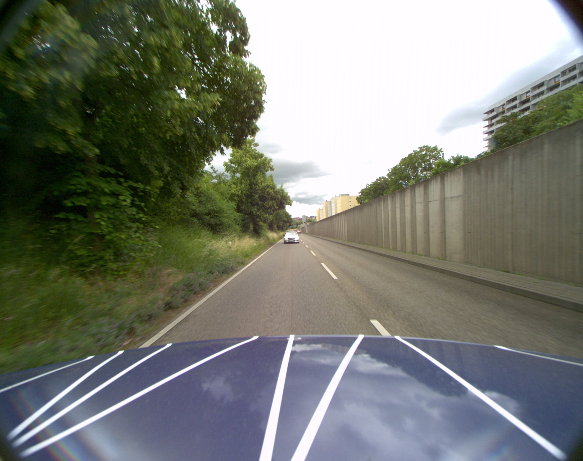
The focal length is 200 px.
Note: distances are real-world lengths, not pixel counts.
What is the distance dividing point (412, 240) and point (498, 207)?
429cm

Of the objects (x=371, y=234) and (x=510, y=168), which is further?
(x=371, y=234)

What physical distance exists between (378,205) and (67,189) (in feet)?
45.5

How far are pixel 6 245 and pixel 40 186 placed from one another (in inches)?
94.8

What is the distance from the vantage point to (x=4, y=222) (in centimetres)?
458

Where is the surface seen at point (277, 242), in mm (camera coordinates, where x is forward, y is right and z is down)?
(27278, -2033, 1355)

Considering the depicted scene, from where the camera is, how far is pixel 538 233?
4739 mm

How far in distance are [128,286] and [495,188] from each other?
387 inches

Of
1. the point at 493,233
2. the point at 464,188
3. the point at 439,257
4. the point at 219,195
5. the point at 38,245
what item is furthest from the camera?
the point at 219,195

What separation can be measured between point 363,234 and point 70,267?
53.1 feet

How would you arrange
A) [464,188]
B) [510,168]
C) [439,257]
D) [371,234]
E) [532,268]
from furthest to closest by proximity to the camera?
[371,234] → [439,257] → [464,188] → [510,168] → [532,268]

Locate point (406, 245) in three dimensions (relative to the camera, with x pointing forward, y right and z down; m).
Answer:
(10.39, 5.77, 0.67)

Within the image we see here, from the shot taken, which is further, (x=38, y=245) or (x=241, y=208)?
(x=241, y=208)

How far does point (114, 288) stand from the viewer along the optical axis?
453cm

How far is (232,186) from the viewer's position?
2020 cm

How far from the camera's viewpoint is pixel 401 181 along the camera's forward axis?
64693mm

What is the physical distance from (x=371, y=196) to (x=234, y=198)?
229ft

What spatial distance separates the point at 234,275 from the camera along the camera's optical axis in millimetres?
8042

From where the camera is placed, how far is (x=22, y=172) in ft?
17.2

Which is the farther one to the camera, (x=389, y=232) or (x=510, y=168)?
(x=389, y=232)

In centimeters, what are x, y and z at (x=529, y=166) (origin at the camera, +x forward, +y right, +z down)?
(485, 562, -158)

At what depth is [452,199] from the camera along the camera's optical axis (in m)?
7.24

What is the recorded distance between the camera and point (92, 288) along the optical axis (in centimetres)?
433
